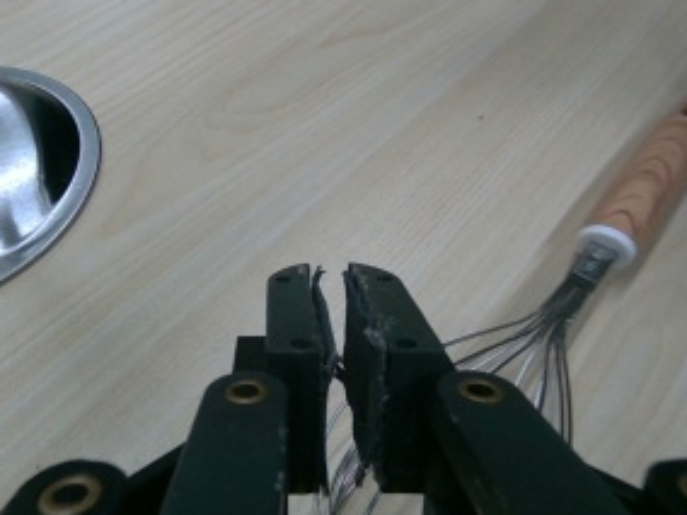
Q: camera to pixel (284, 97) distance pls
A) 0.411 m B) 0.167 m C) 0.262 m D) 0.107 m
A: C
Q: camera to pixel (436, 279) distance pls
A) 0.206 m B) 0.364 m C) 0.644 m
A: A
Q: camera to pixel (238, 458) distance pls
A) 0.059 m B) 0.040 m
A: A
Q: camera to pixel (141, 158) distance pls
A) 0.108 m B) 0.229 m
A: B
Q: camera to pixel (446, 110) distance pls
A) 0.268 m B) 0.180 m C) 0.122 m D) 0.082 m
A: A
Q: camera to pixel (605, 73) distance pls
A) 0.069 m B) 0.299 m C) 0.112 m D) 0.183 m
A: B
